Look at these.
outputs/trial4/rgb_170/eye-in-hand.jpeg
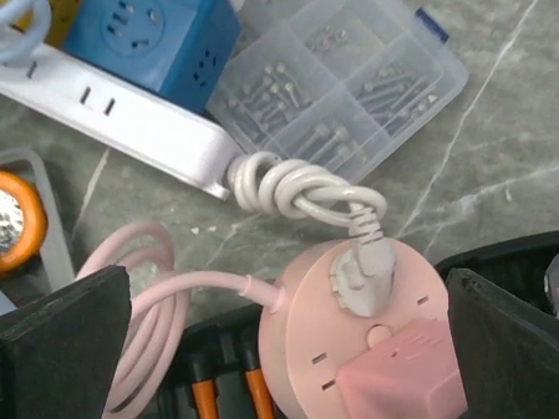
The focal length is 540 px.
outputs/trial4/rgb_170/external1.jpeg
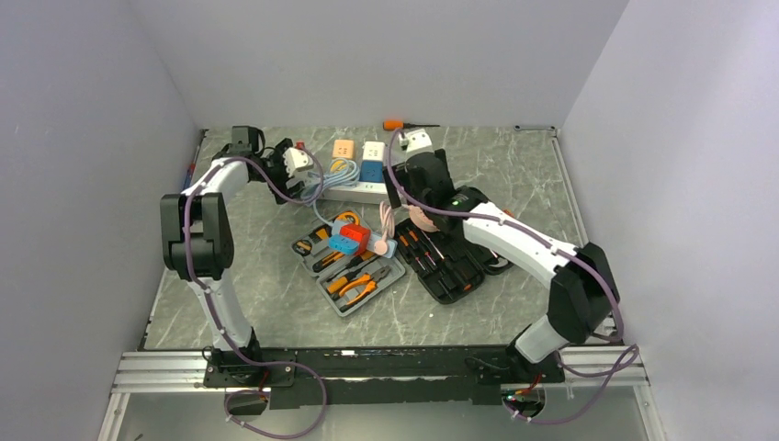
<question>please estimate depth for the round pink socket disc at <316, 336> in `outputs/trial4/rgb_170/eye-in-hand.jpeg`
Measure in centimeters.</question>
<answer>It's roughly 24.2 centimetres from the lens.</answer>
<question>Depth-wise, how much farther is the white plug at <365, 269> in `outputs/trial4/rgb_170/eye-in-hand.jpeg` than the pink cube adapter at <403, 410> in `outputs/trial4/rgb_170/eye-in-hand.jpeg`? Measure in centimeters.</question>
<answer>Just about 3.1 centimetres.</answer>
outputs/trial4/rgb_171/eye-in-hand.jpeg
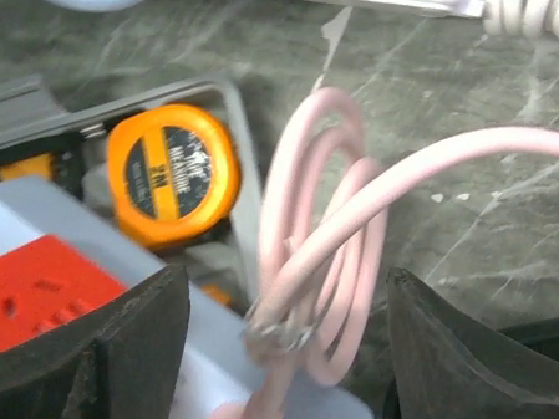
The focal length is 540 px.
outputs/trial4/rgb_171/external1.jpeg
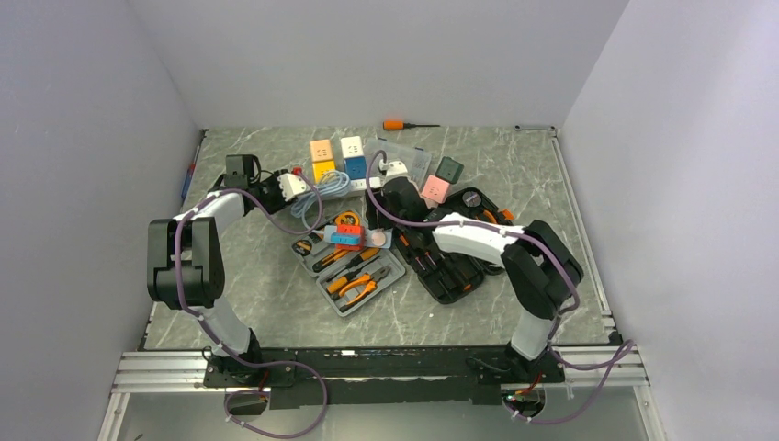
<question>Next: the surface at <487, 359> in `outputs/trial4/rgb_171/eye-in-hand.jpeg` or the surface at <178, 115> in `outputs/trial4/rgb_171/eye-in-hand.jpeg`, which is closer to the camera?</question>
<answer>The surface at <487, 359> in `outputs/trial4/rgb_171/eye-in-hand.jpeg` is in front.</answer>
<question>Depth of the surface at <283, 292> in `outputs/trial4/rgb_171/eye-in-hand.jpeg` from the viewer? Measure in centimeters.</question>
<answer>It's about 14.8 centimetres away.</answer>
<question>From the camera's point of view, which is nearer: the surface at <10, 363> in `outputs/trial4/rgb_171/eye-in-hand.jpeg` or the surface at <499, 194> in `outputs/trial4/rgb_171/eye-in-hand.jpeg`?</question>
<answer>The surface at <10, 363> in `outputs/trial4/rgb_171/eye-in-hand.jpeg` is nearer the lens.</answer>
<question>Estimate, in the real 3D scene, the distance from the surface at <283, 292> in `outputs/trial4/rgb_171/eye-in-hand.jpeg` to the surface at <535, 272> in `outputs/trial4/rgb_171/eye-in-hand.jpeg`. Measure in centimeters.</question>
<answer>Just about 12.5 centimetres.</answer>
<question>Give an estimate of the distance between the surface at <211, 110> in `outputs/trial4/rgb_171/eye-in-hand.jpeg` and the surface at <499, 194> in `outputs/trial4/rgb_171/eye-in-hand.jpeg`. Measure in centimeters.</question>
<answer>It's about 13.1 centimetres.</answer>
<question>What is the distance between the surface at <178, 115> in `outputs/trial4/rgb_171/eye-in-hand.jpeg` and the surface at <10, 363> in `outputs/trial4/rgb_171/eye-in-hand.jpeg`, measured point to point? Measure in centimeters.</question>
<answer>Around 16.3 centimetres.</answer>
